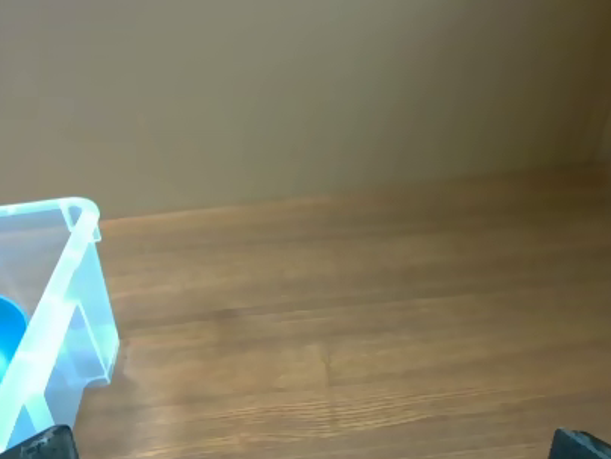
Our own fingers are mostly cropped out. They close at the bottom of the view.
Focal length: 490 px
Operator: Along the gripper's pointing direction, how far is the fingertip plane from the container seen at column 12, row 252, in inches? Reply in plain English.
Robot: The approach-axis offset between the TCP and the container seen at column 12, row 252 is 12.3 in.
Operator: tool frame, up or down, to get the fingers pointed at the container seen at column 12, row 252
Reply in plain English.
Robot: In gripper coordinates, the vertical direction toward the container seen at column 12, row 252 is down.
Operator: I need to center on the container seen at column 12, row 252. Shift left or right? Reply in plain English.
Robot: The side of the gripper that the container seen at column 12, row 252 is on is the left.
